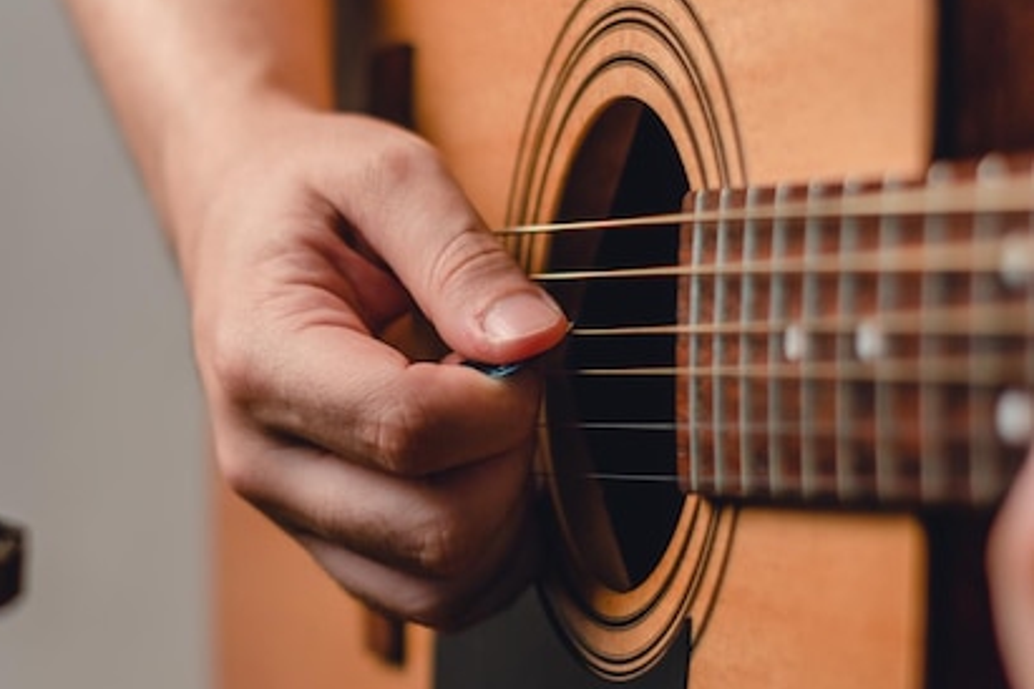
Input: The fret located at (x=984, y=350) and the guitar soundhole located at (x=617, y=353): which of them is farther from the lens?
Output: the guitar soundhole
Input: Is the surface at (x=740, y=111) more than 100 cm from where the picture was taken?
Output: no
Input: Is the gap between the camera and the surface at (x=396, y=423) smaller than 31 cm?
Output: no
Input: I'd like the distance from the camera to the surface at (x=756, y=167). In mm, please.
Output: roughly 494 mm
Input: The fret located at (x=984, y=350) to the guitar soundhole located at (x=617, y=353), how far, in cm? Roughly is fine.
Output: roughly 13 cm
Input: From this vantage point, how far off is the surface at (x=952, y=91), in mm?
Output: roughly 457 mm
